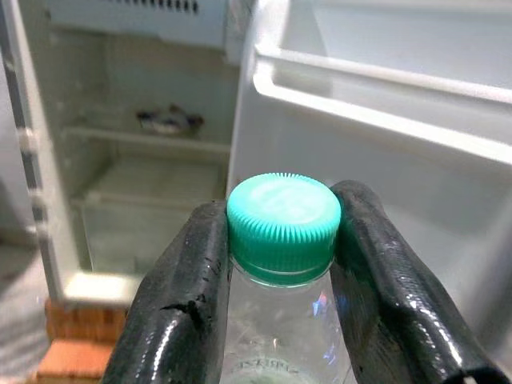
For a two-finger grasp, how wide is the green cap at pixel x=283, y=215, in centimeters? Around 2.7 cm, I'd say.
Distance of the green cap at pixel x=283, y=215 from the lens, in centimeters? 7.9 cm from the camera.
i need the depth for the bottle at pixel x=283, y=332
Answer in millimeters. Its depth is about 105 mm.
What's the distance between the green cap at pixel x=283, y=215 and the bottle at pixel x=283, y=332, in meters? I'd say 0.048 m.
